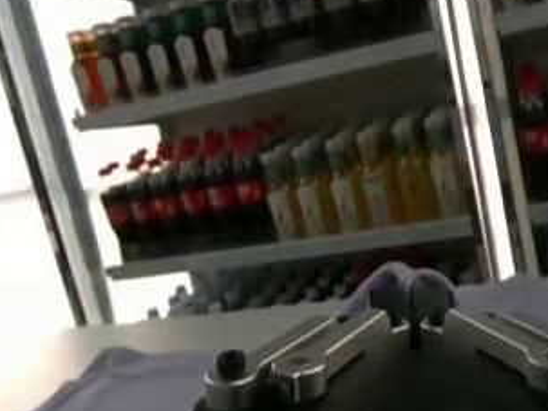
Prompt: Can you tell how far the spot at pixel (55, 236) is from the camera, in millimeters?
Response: roughly 1471 mm

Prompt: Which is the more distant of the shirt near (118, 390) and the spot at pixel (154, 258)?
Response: the spot at pixel (154, 258)

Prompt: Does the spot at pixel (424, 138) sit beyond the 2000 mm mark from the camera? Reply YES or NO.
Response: NO

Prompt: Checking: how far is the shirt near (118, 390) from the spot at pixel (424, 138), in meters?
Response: roughly 0.770 m

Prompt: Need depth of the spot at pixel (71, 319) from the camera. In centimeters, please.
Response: roughly 261.1 cm

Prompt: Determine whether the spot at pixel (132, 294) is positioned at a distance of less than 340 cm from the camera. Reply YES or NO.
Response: YES

